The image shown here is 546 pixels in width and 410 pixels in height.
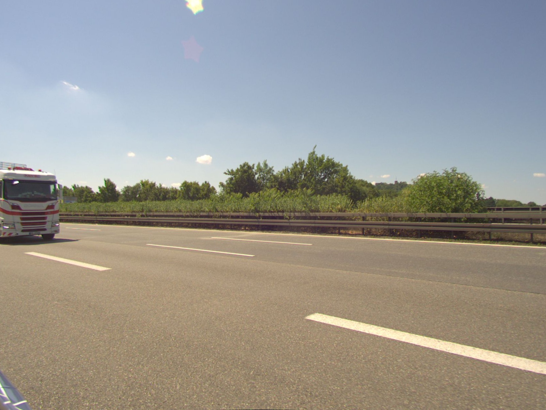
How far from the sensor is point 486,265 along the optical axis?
8.47 metres

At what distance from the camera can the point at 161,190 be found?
6448 centimetres

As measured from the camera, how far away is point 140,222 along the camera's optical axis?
3020cm

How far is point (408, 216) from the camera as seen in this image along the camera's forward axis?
15.7 meters

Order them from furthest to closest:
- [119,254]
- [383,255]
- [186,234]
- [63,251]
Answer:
[186,234] > [63,251] > [119,254] > [383,255]

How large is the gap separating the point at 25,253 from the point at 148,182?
62.2 meters

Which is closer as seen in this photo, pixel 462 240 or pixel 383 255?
pixel 383 255

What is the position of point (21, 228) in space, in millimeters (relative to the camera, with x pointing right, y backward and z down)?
(-13234, -17488, 1199)

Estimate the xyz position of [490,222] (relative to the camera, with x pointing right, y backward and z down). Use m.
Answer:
(8.72, -13.94, 0.68)

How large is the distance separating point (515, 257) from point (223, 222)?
54.5 ft

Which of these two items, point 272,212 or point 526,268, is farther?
point 272,212

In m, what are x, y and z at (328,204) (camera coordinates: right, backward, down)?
(3.04, -18.85, -0.04)

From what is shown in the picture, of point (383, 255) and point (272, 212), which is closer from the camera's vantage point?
point (383, 255)

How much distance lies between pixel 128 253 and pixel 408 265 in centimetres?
881

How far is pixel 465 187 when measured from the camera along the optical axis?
1549 cm

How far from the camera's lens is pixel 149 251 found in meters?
12.0

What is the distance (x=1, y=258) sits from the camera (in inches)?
420

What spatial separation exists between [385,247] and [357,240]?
2.94 meters

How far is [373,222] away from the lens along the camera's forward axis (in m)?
16.5

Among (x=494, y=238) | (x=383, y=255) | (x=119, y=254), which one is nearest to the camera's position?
(x=383, y=255)

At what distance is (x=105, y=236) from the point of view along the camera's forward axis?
19.4 meters

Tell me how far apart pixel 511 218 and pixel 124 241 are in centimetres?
1782

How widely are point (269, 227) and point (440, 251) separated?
39.7ft
